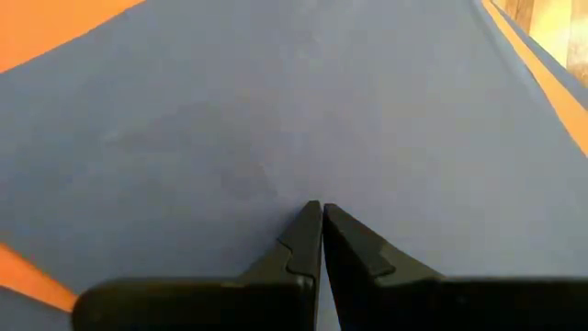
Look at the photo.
fingertip move to the thin yellow strip @ (572, 114) - Right 152 mm, then up 26 mm, then forward 78 mm.
